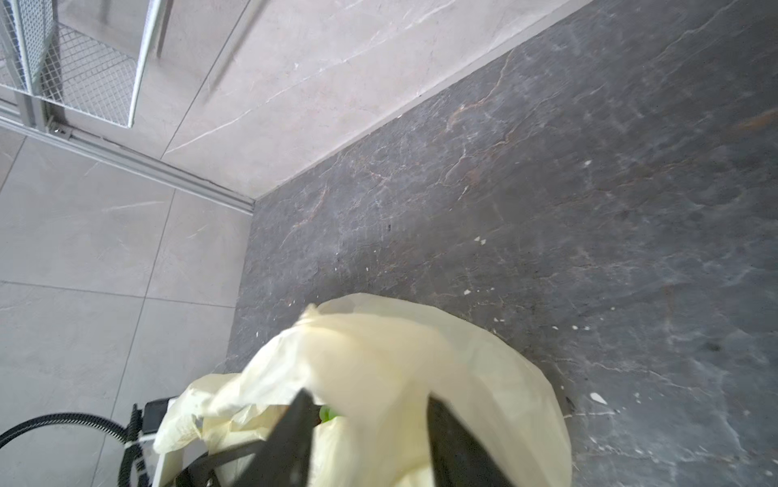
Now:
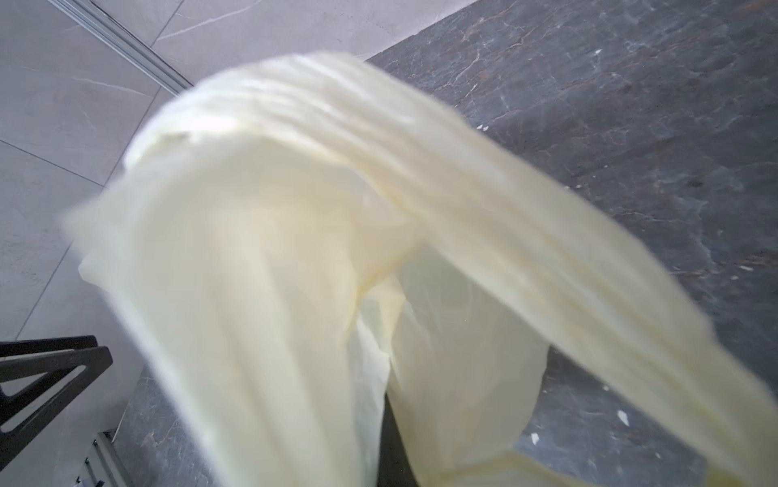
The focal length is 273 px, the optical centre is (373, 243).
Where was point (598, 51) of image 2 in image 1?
[588, 163]
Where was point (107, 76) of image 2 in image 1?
[129, 197]
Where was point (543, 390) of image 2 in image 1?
out of view
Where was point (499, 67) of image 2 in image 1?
[487, 169]
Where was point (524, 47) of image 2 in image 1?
[510, 147]
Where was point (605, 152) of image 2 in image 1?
[610, 291]
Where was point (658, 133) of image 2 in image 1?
[664, 276]
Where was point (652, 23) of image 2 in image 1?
[642, 134]
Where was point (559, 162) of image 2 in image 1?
[564, 295]
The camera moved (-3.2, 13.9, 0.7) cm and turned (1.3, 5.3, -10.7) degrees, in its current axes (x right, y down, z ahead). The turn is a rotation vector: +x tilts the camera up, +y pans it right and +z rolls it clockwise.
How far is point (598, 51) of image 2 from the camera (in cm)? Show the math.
Same point in image 1: (588, 163)
Lens distortion: small, but non-square pixels can throw off triangulation
Depth ~ 25.0 cm
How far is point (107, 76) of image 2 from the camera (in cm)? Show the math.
Same point in image 1: (129, 197)
Lens distortion: small, but non-square pixels can throw off triangulation
Depth ~ 58.0 cm
